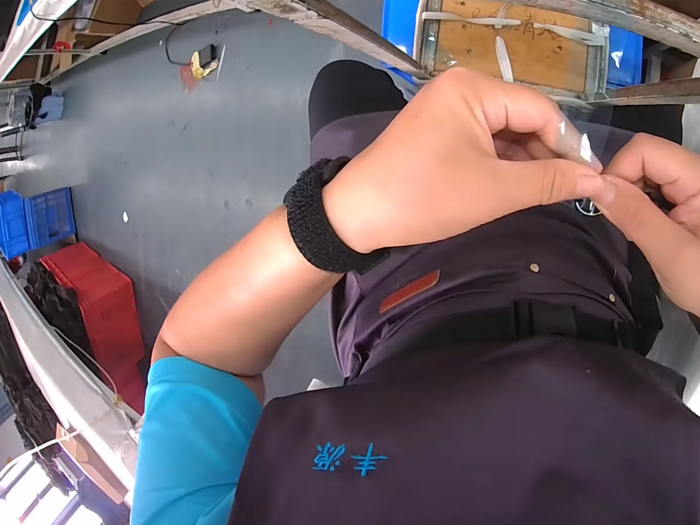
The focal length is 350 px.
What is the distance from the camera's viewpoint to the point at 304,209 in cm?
15.8

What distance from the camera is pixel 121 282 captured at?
1667 millimetres

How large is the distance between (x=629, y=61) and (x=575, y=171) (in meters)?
0.58

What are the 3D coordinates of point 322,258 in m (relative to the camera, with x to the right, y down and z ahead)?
(-0.013, -0.002, 0.163)

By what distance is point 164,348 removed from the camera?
249 mm

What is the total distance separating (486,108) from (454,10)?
1.756ft

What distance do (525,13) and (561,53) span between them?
0.338 feet

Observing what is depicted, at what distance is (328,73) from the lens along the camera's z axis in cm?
48.1

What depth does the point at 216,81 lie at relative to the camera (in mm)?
1141

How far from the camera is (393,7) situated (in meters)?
0.54

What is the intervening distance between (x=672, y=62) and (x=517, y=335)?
0.94 m

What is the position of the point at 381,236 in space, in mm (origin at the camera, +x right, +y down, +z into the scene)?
(14, -11, 149)

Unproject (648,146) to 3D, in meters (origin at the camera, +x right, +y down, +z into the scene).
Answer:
(0.136, -0.055, 0.110)

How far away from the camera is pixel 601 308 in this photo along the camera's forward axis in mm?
235

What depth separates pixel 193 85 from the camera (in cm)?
118.6

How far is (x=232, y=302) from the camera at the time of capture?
0.654ft
